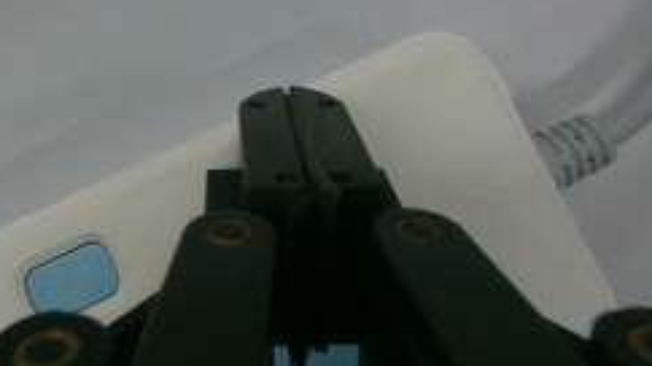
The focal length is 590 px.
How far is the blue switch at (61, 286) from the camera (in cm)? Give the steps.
Real size ≈ 1.8 cm
Endpoints: (30, 302), (112, 261)
Apparent size = sqrt((112 - 30)^2 + (302 - 261)^2) = 92 px
Distance from the camera = focal length * real size / apparent size = 590 * 1.8 / 92 = 11.5 cm
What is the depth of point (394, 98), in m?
0.11
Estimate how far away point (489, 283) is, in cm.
6.1
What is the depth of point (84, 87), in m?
0.15
